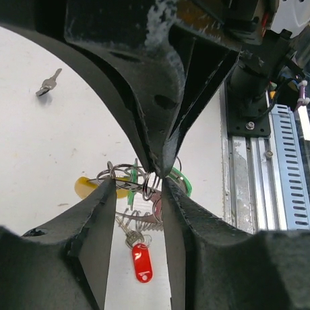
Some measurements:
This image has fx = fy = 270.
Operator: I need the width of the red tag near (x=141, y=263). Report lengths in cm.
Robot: 2
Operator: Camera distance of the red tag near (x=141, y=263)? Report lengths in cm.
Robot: 34
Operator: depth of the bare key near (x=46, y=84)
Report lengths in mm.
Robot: 484
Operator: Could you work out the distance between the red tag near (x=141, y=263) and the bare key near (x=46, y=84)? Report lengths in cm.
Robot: 35
